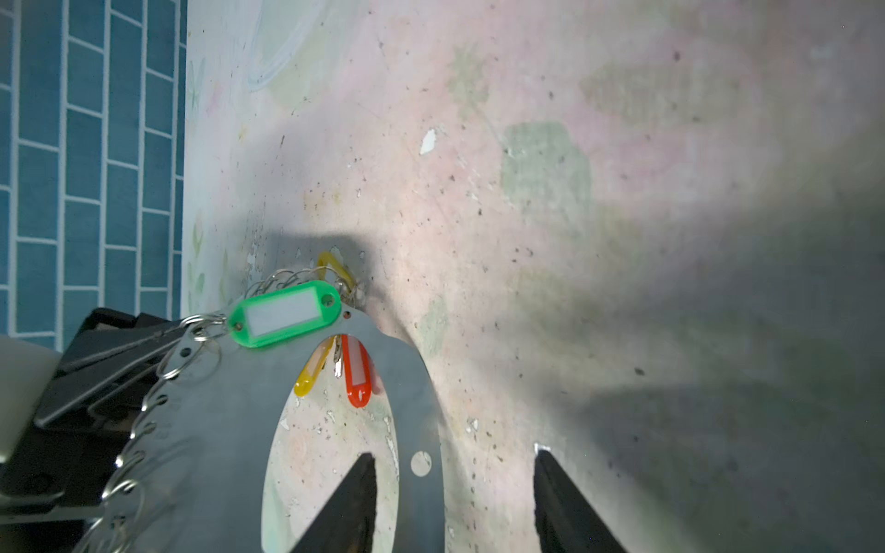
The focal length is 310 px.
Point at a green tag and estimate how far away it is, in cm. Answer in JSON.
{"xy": [278, 315], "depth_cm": 14.3}
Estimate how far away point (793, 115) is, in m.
0.08
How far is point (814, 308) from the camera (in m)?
0.07
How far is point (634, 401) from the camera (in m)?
0.10
